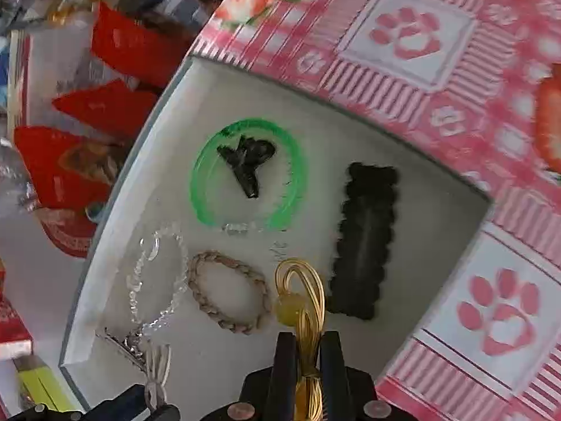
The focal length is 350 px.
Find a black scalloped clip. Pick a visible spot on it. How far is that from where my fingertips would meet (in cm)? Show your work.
Where the fingertips would meet: pixel (308, 352), depth ≈ 12.9 cm
Black scalloped clip: pixel (368, 209), depth ≈ 17.6 cm
Forward = object depth − fingertip depth = 17.6 − 12.9 = 4.7 cm
Right of the fingertips ≈ 3.2 cm
Down from the fingertips ≈ -6.1 cm
Total distance = √(forward² + right² + down²) = √(4.7² + 3.2² + (-6.1)²) = 8.3 cm
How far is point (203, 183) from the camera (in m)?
0.215
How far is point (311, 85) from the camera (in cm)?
20.5
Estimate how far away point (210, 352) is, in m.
0.218
